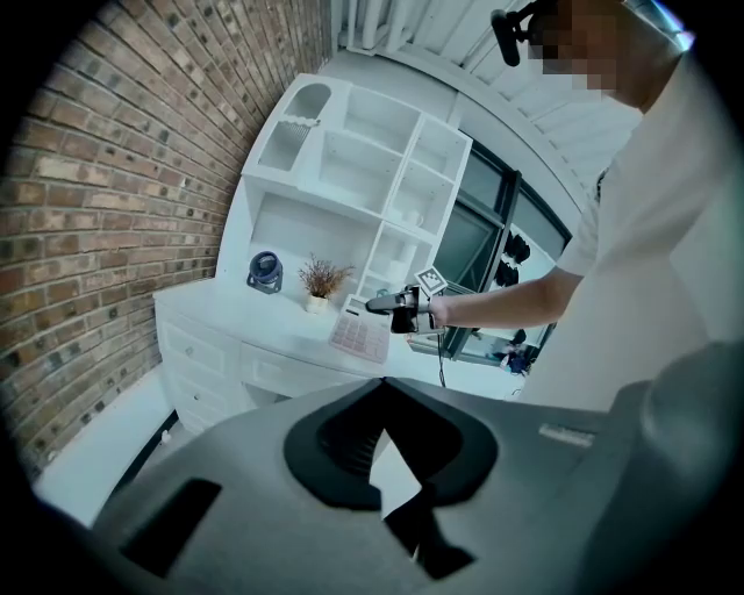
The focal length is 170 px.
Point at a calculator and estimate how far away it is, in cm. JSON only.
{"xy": [360, 332], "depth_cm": 36.0}
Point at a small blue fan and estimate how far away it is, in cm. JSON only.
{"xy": [264, 271], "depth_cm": 75.6}
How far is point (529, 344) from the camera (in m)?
2.029
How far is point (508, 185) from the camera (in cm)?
146.2
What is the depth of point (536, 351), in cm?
211.5
